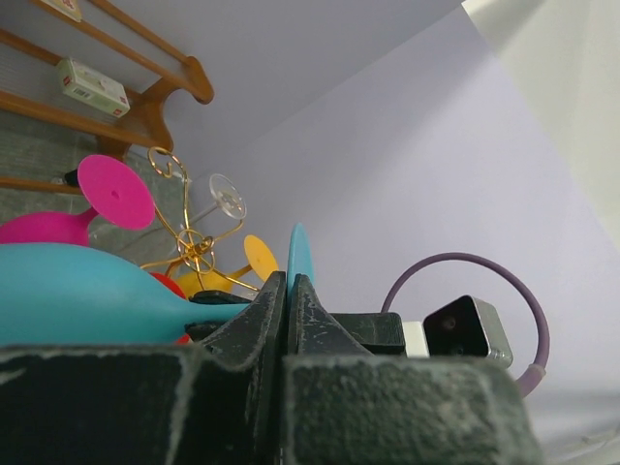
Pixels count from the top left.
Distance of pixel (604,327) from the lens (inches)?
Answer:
Maybe 30.7in.
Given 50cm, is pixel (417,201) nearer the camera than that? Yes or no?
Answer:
no
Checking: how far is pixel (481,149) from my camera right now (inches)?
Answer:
Maybe 34.6in.
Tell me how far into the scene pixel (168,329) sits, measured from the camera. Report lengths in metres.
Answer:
0.176m, roughly.
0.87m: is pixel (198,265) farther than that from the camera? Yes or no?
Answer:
no
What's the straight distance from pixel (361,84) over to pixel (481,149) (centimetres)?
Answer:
Around 35.0cm, point to point.
